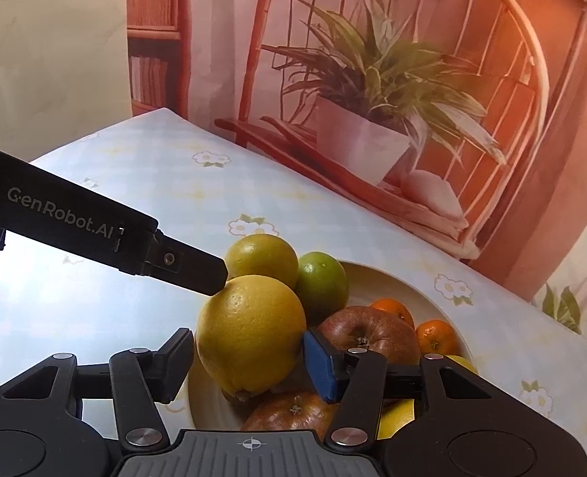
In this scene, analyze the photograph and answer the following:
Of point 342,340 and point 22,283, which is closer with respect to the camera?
point 342,340

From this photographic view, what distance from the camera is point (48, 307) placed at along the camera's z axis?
215 mm

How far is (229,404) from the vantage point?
18.8cm

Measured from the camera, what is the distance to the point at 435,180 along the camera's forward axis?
41.3cm

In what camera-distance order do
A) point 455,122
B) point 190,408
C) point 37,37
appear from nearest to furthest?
1. point 190,408
2. point 455,122
3. point 37,37

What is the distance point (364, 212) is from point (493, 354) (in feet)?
0.669

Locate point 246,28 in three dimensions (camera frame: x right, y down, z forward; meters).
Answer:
(-0.060, -0.311, 0.449)

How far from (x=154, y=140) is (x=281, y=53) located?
21.5cm

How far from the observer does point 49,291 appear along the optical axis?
8.91 inches

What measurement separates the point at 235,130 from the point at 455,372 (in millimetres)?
558

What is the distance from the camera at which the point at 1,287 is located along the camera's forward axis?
0.704 feet

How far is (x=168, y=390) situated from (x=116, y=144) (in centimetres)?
41.2

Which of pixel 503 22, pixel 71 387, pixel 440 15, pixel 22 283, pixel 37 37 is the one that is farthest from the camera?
pixel 37 37

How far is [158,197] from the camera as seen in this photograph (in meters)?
0.336

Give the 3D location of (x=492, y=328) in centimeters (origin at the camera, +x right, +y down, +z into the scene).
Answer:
(18.9, 8.0, 28.2)

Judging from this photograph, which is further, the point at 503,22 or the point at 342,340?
the point at 503,22

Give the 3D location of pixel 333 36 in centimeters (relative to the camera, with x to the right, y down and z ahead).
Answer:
(5.8, -25.6, 39.1)

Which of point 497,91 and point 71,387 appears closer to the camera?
point 71,387

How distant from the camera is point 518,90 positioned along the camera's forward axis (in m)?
0.299

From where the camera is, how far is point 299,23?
40.3 cm

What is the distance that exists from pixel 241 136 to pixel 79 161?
0.282 m

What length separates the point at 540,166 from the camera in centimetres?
32.8

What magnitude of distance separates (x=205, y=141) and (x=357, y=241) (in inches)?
9.59
